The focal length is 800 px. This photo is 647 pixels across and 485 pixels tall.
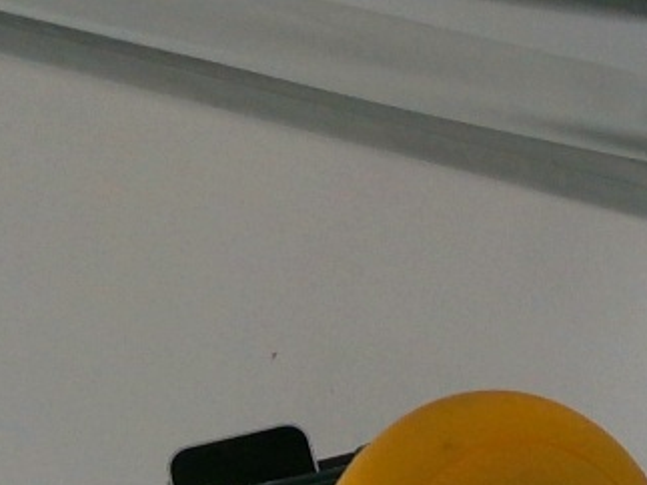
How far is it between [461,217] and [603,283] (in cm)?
16.3

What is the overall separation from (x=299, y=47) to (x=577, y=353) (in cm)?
40.7

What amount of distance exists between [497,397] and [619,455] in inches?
0.51

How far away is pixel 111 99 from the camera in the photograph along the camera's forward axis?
86.1 cm

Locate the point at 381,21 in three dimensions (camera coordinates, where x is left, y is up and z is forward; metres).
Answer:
(-0.050, 0.186, 0.697)

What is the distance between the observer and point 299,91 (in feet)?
2.826

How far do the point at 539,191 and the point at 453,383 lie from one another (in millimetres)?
222

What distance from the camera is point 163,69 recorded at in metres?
0.868

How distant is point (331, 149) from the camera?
0.845 m

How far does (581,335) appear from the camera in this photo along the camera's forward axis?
31.36 inches

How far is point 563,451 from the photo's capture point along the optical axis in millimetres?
71

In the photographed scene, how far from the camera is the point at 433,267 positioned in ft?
2.675

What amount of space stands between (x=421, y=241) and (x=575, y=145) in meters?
0.196

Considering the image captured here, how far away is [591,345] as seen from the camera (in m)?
0.794

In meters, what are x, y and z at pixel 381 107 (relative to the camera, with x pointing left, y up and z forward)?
(-0.062, 0.140, 0.856)

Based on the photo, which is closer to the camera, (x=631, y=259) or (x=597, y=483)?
(x=597, y=483)

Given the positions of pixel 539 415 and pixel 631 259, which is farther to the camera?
pixel 631 259

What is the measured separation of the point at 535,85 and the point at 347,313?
0.284 meters

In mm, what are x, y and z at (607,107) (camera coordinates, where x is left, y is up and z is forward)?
(-275, 130, 770)

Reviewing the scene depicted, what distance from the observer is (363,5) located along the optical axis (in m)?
0.675
